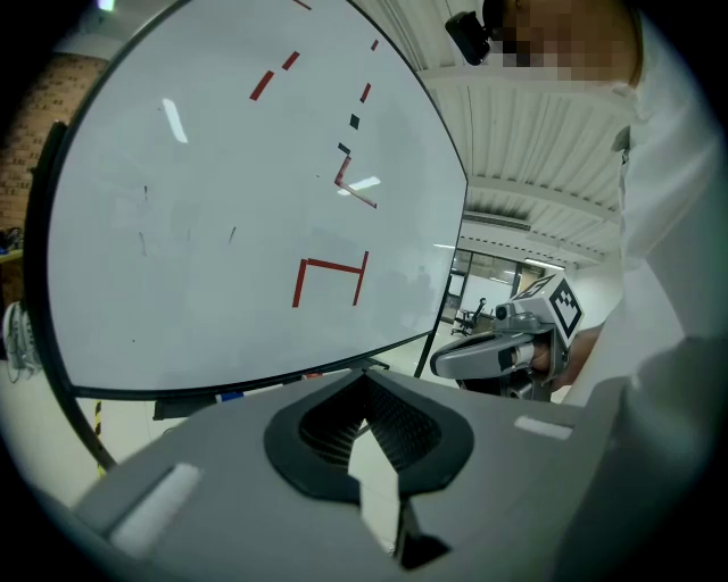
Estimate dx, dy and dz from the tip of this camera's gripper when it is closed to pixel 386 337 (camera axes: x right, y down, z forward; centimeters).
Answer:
(5.7, 10.2, 41.5)

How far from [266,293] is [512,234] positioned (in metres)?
4.643

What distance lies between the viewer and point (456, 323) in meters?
4.114

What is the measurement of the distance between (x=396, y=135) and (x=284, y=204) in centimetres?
33.5

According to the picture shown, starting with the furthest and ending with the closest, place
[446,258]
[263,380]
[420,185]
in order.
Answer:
[446,258] > [420,185] > [263,380]

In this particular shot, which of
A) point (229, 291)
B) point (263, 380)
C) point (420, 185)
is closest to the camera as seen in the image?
point (229, 291)

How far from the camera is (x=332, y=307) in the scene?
0.332 meters

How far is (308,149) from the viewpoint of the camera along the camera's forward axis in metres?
0.211

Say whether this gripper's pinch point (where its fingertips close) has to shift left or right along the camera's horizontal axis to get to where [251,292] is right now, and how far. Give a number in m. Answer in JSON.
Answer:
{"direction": "left", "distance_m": 0.166}

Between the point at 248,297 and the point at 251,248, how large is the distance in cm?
6.7

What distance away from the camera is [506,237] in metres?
3.162

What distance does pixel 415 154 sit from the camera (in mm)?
404

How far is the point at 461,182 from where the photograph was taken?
0.741 m

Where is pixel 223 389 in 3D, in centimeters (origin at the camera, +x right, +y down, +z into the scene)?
(-22.0, 15.8, 19.7)

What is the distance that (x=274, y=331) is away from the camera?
252 millimetres

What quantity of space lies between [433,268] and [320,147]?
1.972ft

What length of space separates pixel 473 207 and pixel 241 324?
419.5 centimetres

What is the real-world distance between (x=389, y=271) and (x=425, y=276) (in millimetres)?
255

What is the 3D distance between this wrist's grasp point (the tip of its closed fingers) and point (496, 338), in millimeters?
150

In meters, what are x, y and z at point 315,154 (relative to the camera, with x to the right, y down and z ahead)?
(-0.077, -0.208, 0.220)

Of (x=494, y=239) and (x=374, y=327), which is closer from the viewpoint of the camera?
(x=374, y=327)

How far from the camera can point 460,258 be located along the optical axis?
13.114ft

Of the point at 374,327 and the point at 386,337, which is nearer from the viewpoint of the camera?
the point at 374,327

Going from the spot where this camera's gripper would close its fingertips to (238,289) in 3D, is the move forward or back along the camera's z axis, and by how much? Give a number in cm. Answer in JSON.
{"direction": "forward", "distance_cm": 8.8}

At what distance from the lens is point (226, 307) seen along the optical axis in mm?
191

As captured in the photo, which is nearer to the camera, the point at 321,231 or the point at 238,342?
the point at 238,342

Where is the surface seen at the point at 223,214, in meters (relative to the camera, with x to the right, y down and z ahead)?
(-0.170, -0.088, 0.161)
